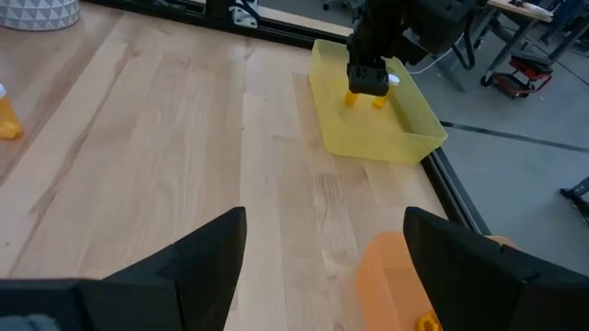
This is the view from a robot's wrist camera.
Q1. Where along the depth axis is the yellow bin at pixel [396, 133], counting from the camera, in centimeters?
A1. 43.1 cm.

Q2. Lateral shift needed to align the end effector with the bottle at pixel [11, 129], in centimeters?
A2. From here, 32.2 cm to the left.

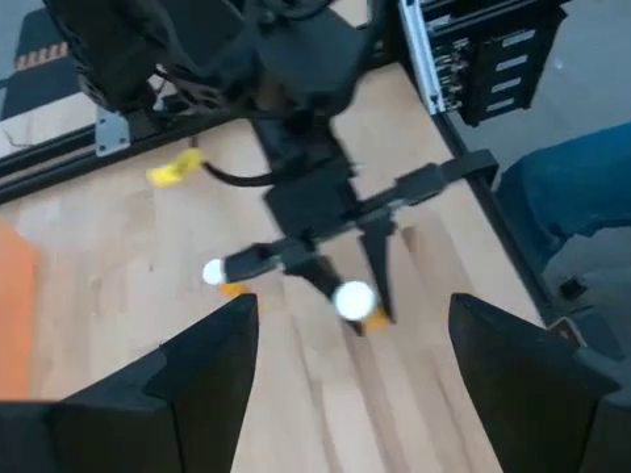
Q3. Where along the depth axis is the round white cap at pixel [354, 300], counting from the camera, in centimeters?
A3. 28.3 cm.

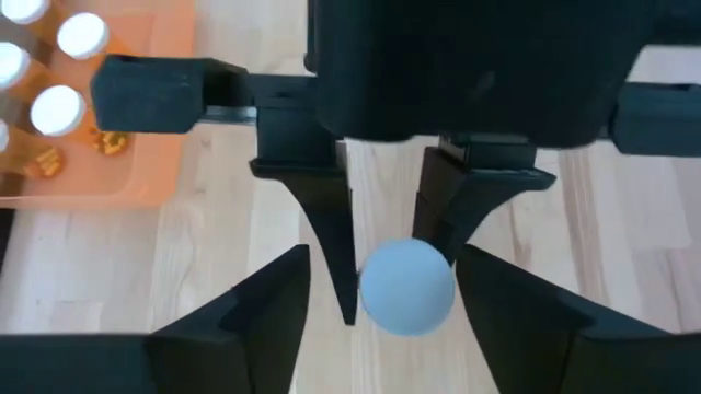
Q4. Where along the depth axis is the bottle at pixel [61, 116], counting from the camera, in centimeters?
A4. 30.3 cm.

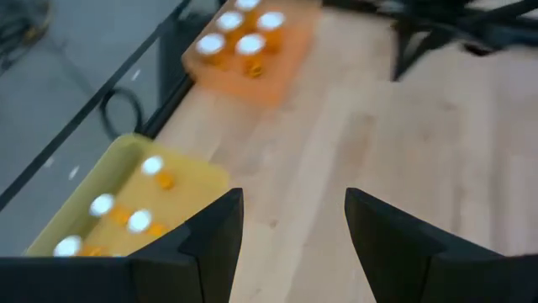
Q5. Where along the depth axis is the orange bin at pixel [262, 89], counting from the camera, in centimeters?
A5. 46.3 cm.

